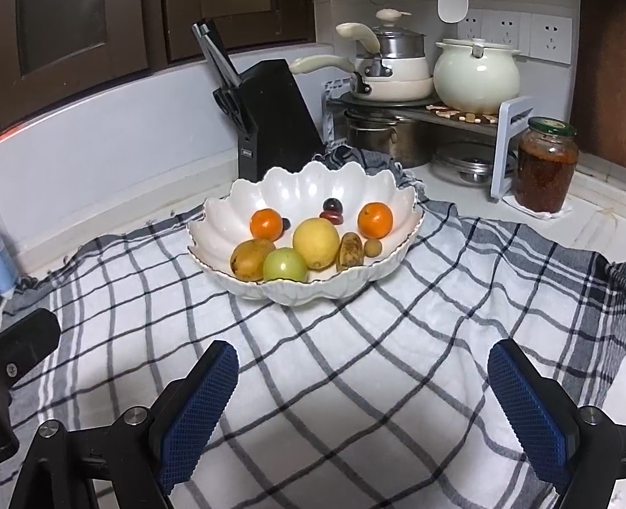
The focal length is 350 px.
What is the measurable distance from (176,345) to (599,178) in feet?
2.378

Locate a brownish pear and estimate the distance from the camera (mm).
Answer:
[249,258], 382 mm

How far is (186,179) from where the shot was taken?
2.116ft

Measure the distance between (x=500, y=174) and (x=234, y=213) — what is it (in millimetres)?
406

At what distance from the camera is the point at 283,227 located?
1.590ft

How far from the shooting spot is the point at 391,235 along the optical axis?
1.398ft

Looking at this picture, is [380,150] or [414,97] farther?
[380,150]

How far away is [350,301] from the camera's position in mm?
371

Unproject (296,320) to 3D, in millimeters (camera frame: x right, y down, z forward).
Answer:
(-18, 69, 358)

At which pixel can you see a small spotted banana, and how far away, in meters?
[349, 251], 0.385 meters

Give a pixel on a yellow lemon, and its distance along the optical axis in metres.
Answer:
(316, 243), 0.381 metres

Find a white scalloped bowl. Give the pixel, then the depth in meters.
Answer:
(223,225), 0.467 meters

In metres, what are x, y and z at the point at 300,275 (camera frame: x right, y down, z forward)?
(-0.013, 0.022, 0.364)

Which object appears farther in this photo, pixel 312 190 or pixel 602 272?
pixel 312 190

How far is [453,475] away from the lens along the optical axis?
19.9 centimetres

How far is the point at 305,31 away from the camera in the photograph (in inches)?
27.92

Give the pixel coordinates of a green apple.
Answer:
[285, 265]

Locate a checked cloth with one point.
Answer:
(386, 365)

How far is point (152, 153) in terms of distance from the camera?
0.596 m

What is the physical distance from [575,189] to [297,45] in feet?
2.239

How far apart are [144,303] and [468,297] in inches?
15.38

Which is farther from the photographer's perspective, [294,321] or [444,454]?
[294,321]

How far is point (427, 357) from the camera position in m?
0.295
